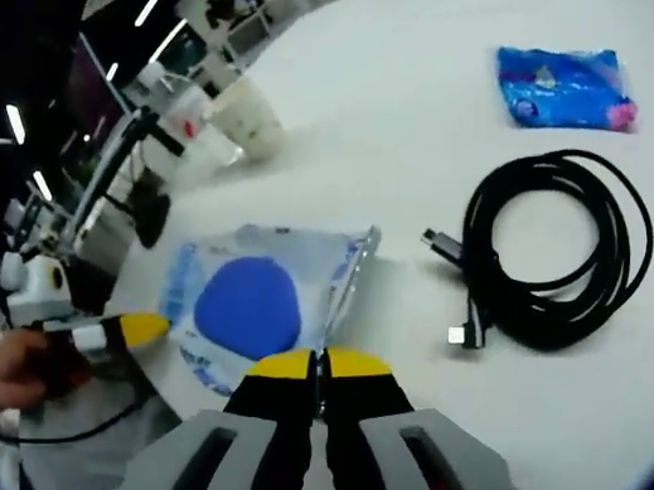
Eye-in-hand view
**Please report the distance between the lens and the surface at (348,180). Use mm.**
about 203 mm

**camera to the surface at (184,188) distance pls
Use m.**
about 0.395 m

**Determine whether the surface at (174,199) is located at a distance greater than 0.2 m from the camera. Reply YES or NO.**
YES

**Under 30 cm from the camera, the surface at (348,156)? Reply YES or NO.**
YES

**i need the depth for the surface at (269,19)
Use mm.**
about 1709 mm

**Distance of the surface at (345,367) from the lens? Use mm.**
about 88 mm

